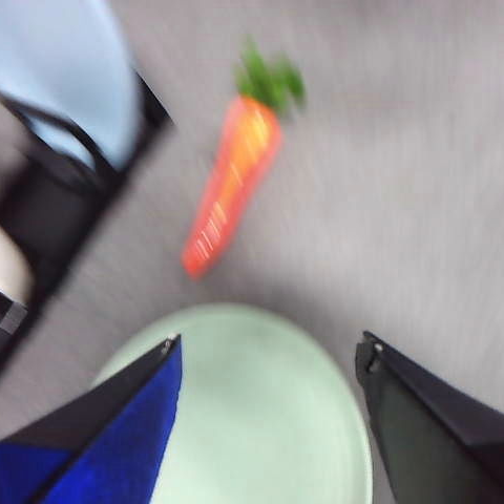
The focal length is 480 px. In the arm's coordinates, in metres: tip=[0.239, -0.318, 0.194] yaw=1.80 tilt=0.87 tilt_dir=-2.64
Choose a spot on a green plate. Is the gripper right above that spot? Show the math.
Green plate: at (269, 431)
Going straight down, the gripper lands at: (369, 430)
Error right in the picture ≈ -0.064 m
Error up in the picture ≈ 0.002 m
Picture right, in the arm's axes = (cos(yaw), sin(yaw)) = (cos(1.80), sin(1.80)) = (-0.227, 0.974)
Picture up, in the arm's axes = (-sin(yaw), cos(yaw)) = (-0.974, -0.227)
Move = error right × picture right + error up × picture up = -0.064 × (-0.227, 0.974) + 0.002 × (-0.974, -0.227) = (0.013, -0.063) m
Target = tip + move = (0.239, -0.318) + (0.013, -0.063) = (0.252, -0.381) m
Length of the move = √(0.013² + (-0.063)²) = 0.064 m
Lined up (within 0.02 m)? 0.064 ≥ 0.02, so no
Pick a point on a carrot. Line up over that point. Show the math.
Carrot: at (250, 133)
Going straight down, the gripper lands at: (369, 430)
Error right in the picture ≈ -0.066 m
Error up in the picture ≈ 0.221 m
Picture right, in the arm's axes = (cos(yaw), sin(yaw)) = (cos(1.80), sin(1.80)) = (-0.227, 0.974)
Picture up, in the arm's axes = (-sin(yaw), cos(yaw)) = (-0.974, -0.227)
Move = error right × picture right + error up × picture up = -0.066 × (-0.227, 0.974) + 0.221 × (-0.974, -0.227) = (-0.200, -0.114) m
Target = tip + move = (0.239, -0.318) + (-0.200, -0.114) = (0.039, -0.432) m
Length of the move = √((-0.200)² + (-0.114)²) = 0.230 m
Lined up before the move (within 0.02 m)? 0.230 ≥ 0.02, so no
